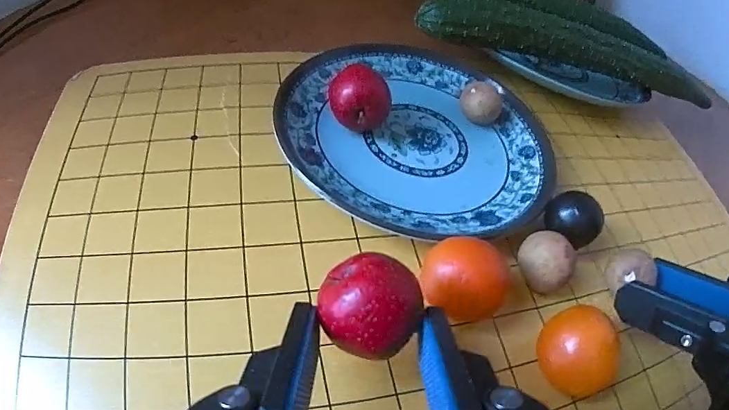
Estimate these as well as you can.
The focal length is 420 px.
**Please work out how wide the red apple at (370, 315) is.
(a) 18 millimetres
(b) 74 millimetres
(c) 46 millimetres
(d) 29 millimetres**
d

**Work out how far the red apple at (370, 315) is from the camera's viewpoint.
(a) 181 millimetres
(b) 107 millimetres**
b

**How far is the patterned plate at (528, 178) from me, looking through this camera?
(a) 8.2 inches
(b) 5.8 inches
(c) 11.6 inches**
a

